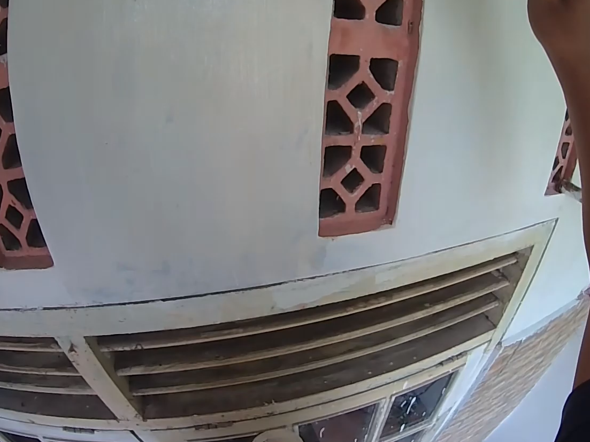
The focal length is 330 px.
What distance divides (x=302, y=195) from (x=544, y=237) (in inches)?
22.72

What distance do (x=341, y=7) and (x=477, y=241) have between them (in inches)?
16.65

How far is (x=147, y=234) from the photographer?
1.097ft

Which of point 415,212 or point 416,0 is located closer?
point 416,0

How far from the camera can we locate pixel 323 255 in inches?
16.36

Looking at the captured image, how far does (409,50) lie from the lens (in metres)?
0.32

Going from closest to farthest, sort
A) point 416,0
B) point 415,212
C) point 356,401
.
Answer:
point 416,0 < point 415,212 < point 356,401

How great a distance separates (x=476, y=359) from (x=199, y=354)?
716mm

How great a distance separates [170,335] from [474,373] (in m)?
0.85

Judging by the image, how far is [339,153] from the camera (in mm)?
382

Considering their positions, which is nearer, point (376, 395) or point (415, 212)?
point (415, 212)

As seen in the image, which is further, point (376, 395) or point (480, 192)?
point (376, 395)

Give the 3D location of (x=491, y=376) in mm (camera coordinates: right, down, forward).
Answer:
(608, 518, 837)

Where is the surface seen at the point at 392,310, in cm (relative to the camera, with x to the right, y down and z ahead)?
(18.6, 17.7, 60.9)

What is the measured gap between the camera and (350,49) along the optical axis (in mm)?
316

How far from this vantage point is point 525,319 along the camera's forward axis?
741mm

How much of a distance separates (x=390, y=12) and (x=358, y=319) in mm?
498

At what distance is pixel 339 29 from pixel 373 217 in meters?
0.24

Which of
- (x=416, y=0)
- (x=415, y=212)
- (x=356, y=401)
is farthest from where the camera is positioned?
(x=356, y=401)

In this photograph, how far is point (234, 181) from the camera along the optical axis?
328mm

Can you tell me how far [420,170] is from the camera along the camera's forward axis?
388 mm

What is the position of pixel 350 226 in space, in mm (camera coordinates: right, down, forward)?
(72, 7, 423)

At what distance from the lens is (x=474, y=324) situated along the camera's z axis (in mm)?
725
